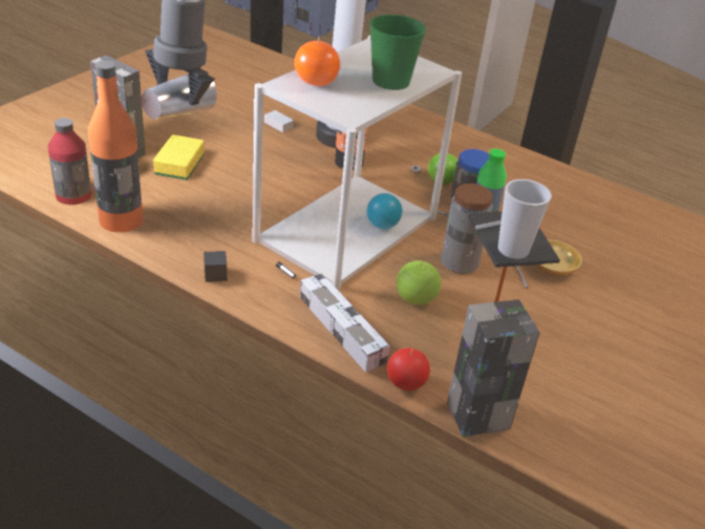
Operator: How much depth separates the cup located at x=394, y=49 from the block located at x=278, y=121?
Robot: approximately 52 cm
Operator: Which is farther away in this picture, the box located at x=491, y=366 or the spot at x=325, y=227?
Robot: the spot at x=325, y=227
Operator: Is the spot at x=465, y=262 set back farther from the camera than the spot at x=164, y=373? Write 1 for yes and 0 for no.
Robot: 0
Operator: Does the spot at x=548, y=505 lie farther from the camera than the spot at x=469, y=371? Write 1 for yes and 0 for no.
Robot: 1
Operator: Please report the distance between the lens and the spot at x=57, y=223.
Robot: approximately 151 cm
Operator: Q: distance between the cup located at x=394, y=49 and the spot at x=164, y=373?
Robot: approximately 140 cm
